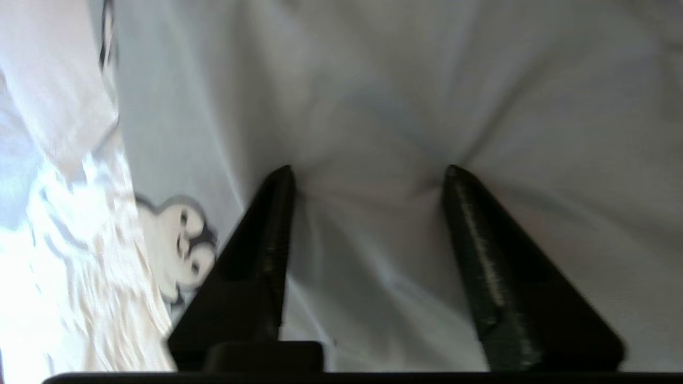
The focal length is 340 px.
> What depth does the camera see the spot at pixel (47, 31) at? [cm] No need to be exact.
Somewhere near 55 centimeters.
